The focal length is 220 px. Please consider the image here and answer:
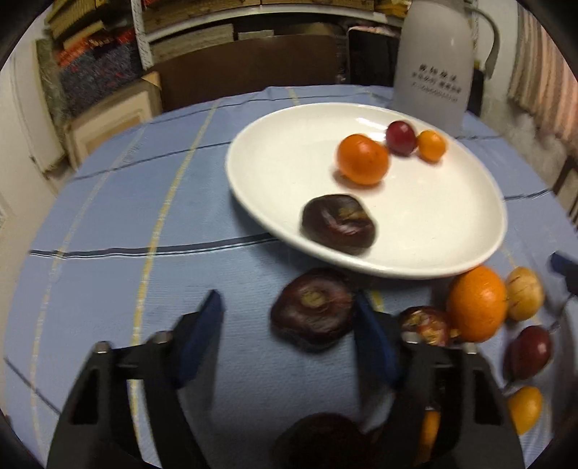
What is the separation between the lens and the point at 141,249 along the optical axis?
158 mm

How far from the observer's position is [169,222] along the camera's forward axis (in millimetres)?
175

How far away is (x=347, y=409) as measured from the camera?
8.5cm

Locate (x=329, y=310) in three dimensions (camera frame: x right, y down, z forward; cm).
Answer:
(2.1, 3.5, 10.1)

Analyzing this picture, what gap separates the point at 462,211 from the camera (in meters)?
0.15

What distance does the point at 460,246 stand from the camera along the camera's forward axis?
0.13m

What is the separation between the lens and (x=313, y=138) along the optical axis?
0.23 meters

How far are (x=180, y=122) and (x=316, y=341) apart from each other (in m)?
0.42

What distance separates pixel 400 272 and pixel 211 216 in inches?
5.70

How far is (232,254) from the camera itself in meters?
0.15

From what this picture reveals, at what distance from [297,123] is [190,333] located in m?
0.24

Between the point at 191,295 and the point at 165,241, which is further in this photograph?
the point at 165,241

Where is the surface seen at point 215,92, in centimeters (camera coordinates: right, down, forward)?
(-31.6, -65.5, 80.9)

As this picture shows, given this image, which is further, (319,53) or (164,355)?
(319,53)

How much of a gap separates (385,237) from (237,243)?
4.09 inches

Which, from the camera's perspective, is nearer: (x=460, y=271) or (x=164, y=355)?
(x=164, y=355)

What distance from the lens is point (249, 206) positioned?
0.409ft
